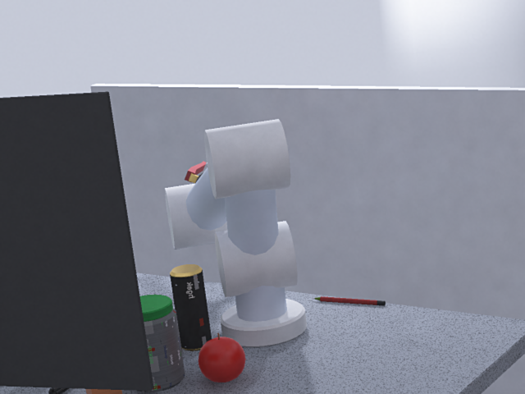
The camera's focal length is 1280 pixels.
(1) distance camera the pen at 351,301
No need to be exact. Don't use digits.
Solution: Two hundred twenty centimetres
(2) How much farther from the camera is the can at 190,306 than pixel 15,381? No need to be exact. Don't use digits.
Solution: Thirty-nine centimetres
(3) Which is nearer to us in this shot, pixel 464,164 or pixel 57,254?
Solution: Pixel 57,254
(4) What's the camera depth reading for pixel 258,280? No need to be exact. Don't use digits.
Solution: Two hundred five centimetres
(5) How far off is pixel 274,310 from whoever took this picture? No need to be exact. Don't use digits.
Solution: Two hundred eight centimetres
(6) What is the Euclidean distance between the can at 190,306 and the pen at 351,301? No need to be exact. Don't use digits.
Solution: Thirty-one centimetres
